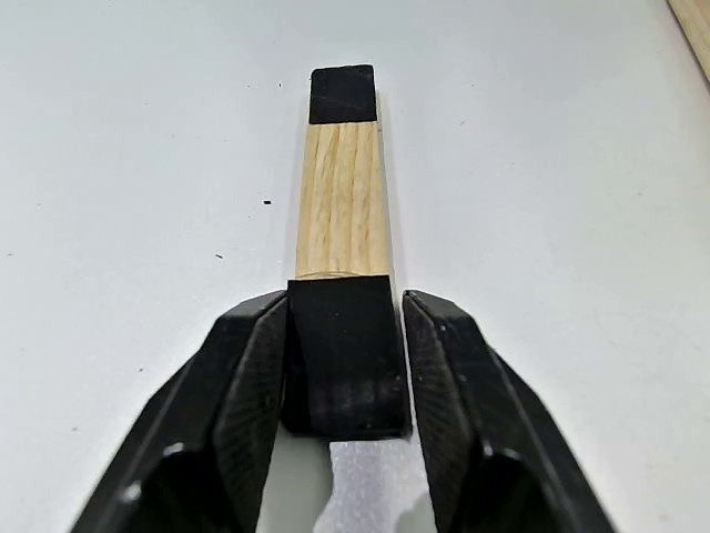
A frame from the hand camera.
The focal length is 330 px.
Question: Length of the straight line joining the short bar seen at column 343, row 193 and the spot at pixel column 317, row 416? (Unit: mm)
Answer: 67

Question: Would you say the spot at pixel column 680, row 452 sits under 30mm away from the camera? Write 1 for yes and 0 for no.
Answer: 0

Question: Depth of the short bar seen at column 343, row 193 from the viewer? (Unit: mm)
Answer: 108

